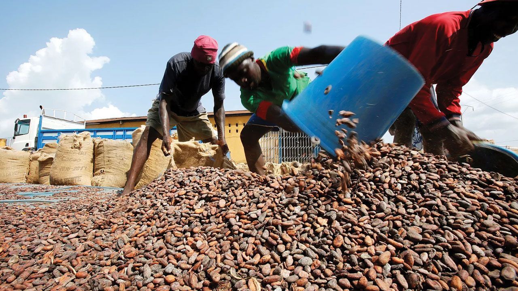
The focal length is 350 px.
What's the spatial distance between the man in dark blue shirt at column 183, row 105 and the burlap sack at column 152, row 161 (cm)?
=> ~105.9 cm
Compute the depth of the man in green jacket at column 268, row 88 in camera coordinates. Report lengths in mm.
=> ~2656 mm
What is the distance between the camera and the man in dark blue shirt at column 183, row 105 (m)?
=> ~3.127 m
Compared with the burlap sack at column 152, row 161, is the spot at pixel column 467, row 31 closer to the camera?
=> yes
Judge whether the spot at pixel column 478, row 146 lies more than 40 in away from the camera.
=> yes
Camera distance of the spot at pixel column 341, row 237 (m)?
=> ~1.610 m
